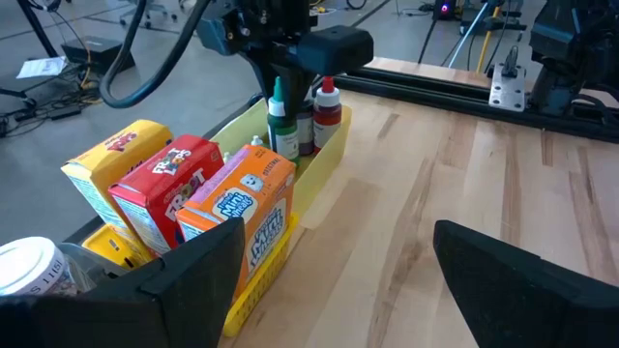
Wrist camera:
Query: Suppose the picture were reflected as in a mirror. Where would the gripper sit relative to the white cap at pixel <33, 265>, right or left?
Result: left
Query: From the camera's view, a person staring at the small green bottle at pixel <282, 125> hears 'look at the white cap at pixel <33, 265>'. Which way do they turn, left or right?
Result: left
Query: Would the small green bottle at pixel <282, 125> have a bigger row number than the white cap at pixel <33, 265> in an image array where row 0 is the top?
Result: no
